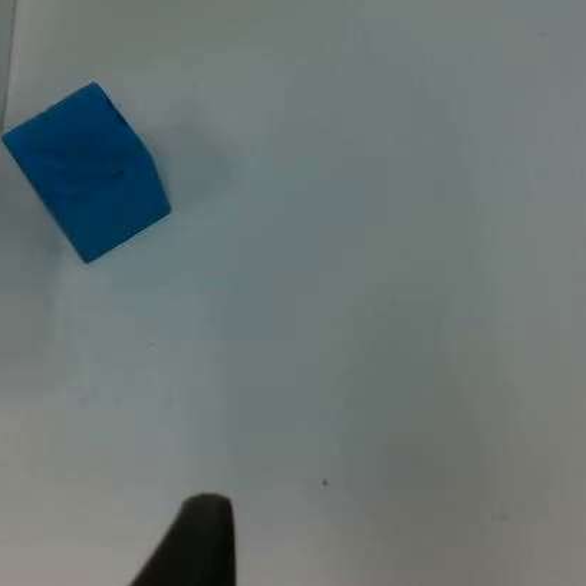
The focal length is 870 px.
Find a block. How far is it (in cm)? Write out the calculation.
Pixel: (85, 171)
Opposite edges: (49, 107), (134, 235)
Apparent size = √((134 − 49)² + (235 − 107)²) = 154 px
True size ≈ 6.8 cm
Depth = focal length × true size ÷ apparent size = 870 × 6.8 ÷ 154 = 38.4 cm
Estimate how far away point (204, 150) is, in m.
0.439
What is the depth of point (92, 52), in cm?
46.6
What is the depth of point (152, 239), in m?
0.421
